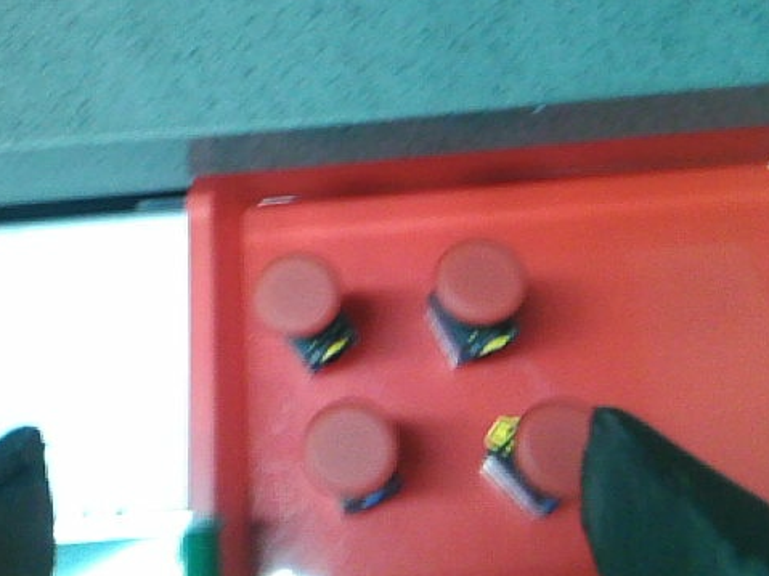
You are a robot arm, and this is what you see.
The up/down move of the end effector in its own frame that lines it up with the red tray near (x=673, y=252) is 66 mm down.
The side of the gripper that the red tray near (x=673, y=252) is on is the right.
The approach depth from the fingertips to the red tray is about 279 mm.
